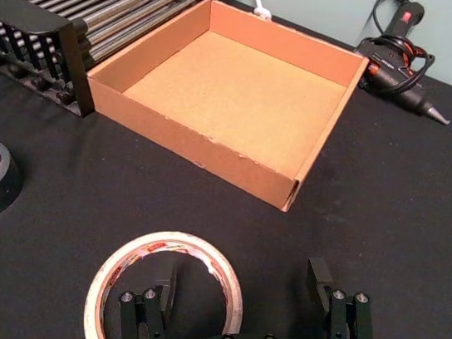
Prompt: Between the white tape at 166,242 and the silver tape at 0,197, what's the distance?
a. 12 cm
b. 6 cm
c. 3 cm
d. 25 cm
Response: a

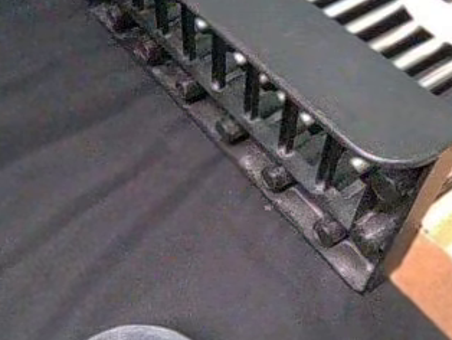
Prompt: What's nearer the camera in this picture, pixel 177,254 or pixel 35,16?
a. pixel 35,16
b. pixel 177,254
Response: b

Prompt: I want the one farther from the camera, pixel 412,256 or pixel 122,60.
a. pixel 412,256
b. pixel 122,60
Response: b

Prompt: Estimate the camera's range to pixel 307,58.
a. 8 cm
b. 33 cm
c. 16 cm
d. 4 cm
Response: c

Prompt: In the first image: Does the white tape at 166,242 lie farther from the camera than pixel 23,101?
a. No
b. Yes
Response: a

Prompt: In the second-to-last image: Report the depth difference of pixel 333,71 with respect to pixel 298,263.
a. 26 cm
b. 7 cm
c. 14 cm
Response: c

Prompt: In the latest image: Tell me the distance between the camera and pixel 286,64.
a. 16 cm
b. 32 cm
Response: a

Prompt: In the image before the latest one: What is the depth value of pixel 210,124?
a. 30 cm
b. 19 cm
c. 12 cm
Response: a

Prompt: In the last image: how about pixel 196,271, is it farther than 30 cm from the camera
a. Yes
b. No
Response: b

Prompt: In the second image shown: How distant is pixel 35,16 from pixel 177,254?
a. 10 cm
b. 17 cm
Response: b

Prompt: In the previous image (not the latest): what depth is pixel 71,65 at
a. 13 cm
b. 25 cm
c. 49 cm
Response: b

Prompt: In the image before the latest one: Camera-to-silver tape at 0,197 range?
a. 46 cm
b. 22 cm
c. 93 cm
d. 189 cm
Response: b

